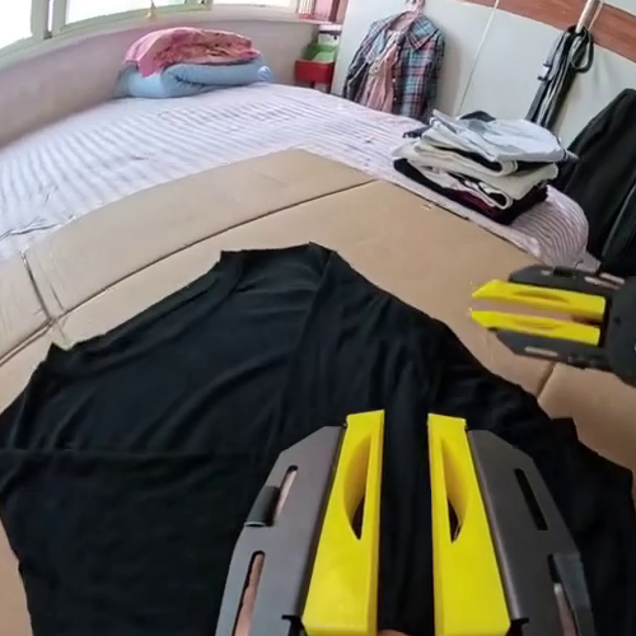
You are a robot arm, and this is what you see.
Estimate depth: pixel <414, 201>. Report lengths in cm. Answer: Estimated at 78.7 centimeters.
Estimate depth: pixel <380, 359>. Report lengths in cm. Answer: Estimated at 41.4 centimeters.
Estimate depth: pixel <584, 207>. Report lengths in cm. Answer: Estimated at 151.6 centimeters.
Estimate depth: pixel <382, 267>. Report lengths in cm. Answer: Estimated at 57.1 centimeters.
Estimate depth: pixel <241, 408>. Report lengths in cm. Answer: Estimated at 35.5 centimeters.
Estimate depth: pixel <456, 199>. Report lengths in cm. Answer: Estimated at 88.2 centimeters.
